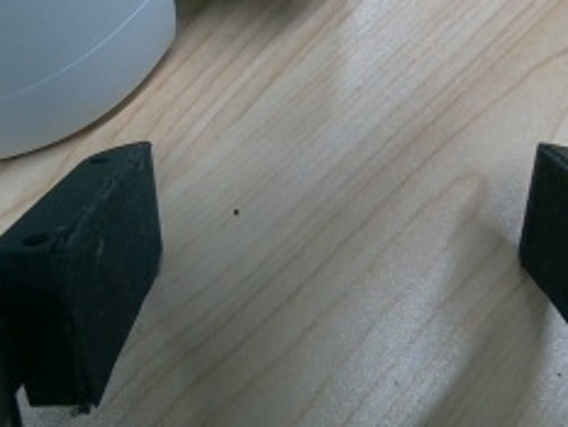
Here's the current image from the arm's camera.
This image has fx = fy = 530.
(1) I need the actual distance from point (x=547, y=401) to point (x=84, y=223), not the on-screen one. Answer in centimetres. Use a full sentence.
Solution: From point (x=547, y=401) to point (x=84, y=223) it is 8.2 cm.
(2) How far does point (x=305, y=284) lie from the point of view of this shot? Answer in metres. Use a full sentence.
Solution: In this image, the depth of point (x=305, y=284) is roughly 0.102 m.
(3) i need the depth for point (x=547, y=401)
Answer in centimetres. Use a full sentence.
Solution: The distance between the lens and point (x=547, y=401) is 9.3 cm.
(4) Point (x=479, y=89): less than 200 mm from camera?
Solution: yes
